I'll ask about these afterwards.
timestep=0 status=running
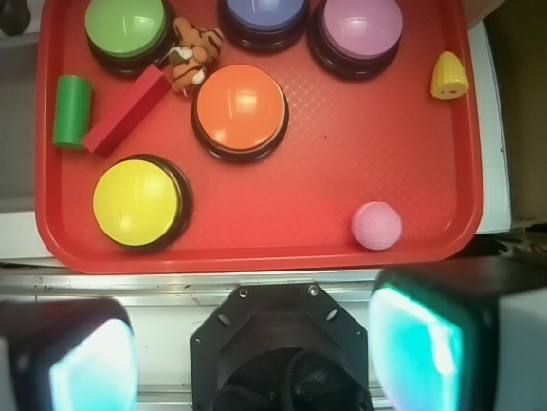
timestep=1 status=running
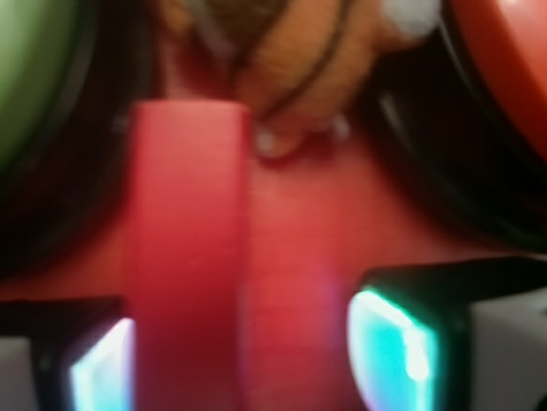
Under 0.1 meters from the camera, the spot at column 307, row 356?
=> Yep.
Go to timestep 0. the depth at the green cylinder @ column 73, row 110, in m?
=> Approximately 0.248 meters.
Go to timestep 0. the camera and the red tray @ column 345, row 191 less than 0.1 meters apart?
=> Nope.
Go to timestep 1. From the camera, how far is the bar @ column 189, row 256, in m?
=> Approximately 0.038 meters.
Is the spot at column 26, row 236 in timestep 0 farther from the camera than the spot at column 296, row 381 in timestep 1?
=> Yep.
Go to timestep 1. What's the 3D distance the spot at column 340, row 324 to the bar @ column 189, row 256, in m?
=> Approximately 0.041 meters.
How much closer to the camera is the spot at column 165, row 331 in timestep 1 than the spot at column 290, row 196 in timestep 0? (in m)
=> 0.249 meters.
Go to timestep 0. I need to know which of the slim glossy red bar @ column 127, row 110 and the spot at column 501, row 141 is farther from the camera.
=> The spot at column 501, row 141.
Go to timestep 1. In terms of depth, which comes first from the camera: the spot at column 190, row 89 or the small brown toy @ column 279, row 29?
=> The small brown toy @ column 279, row 29.
